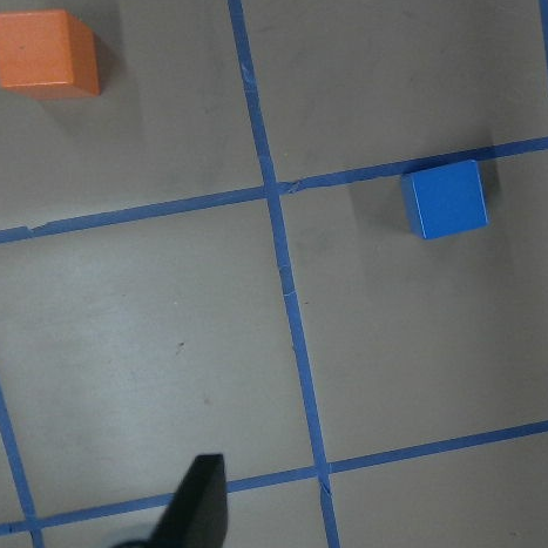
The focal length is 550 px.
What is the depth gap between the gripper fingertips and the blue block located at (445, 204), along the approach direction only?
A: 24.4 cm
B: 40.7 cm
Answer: A
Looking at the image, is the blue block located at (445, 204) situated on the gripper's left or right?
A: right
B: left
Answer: A
